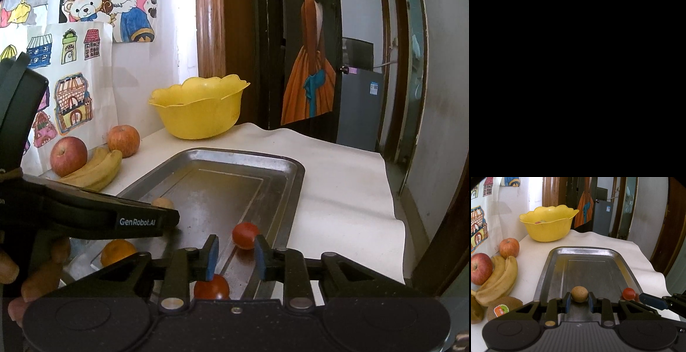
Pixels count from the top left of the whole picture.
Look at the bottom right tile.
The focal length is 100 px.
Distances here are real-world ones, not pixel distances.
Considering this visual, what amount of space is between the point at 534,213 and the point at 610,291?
1.358 ft

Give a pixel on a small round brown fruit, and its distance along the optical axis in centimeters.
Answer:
[579, 294], 14.3 centimeters

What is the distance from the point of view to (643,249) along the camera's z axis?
3.357 feet

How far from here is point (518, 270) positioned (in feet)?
0.69

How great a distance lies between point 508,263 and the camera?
0.590 feet

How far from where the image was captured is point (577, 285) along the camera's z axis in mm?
195

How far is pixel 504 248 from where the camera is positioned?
208 millimetres

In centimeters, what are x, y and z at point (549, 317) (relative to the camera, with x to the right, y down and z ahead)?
(-2.2, 3.5, 6.6)

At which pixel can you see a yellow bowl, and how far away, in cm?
(547, 226), 26.1 cm

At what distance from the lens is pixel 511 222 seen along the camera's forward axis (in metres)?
0.27

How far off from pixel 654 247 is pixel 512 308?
1139 millimetres

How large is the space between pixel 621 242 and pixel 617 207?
197.8 centimetres

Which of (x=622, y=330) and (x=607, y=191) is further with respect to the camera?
(x=607, y=191)

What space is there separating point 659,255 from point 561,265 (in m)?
0.88

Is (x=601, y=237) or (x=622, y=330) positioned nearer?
(x=622, y=330)

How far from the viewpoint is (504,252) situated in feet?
0.69

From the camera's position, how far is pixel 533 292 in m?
0.17

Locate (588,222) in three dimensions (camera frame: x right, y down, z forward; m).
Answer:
(0.116, -0.590, 1.131)

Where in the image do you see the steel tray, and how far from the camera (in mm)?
[591, 253], 288 mm
